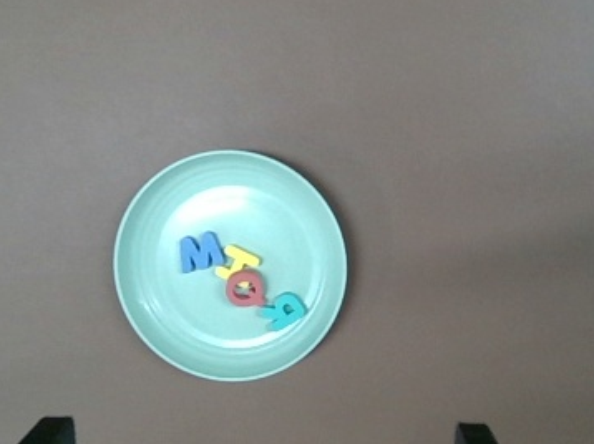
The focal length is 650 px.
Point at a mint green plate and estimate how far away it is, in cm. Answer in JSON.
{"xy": [241, 196], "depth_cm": 56.0}
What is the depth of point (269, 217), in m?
0.560
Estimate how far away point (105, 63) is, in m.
0.563
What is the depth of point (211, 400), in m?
0.586
